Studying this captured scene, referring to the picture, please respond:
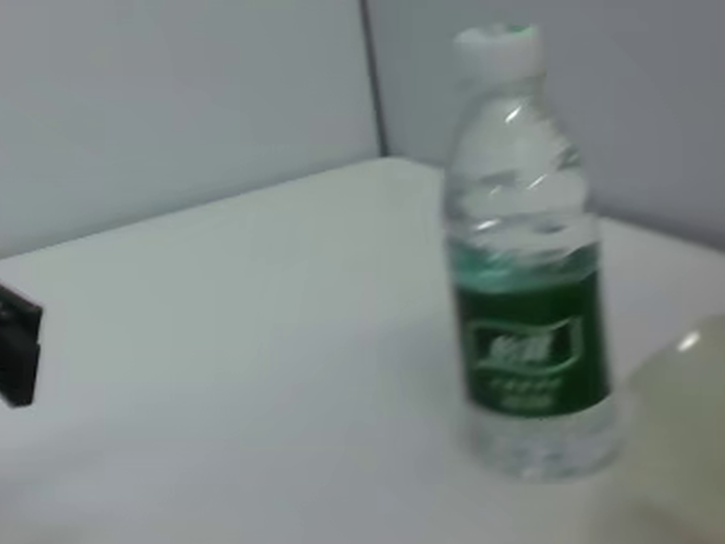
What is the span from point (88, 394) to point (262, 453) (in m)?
0.127

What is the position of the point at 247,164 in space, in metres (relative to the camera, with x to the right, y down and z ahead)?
(-0.087, -0.082, 0.978)

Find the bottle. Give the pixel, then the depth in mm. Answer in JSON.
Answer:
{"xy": [528, 309], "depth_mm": 495}

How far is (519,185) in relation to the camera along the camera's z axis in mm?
486

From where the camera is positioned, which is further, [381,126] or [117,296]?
[381,126]

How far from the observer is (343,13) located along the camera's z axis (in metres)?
0.987

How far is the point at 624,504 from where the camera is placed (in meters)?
0.504

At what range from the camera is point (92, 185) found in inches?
36.16

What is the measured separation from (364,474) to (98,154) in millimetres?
447

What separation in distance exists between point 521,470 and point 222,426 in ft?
0.493

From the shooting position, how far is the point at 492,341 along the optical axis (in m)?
0.506

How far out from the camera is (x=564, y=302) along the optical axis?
49.5 centimetres

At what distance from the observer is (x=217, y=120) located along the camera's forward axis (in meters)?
0.956

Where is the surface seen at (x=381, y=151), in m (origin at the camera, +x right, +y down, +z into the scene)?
(0.016, -0.097, 1.037)

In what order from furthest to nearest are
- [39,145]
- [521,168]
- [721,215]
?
[39,145], [721,215], [521,168]

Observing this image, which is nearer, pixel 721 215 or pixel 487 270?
pixel 487 270

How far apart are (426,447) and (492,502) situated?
0.055m

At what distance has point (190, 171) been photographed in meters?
0.954
